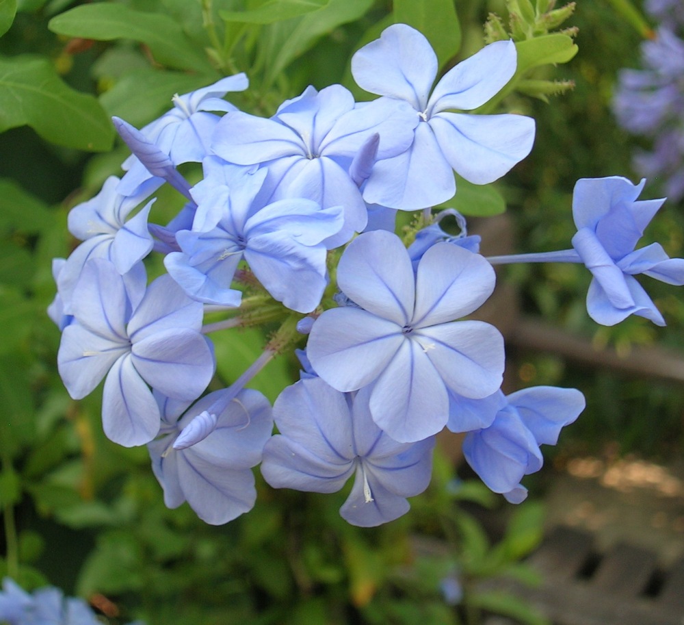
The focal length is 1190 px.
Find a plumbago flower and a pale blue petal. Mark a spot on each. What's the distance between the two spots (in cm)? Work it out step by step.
Plumbago flower: pixel (409, 333), depth ≈ 15.8 cm
Pale blue petal: pixel (483, 143), depth ≈ 16.0 cm
Difference across the image ≈ 2.7 cm
Depth difference = 16.0 - 15.8 = 0.2 cm
Distance = √(difference across the image² + depth difference²) = √(2.7² + 0.2²) = 2.7 cm
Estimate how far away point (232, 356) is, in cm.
21.1
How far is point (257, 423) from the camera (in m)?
0.17
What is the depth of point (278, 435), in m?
0.16
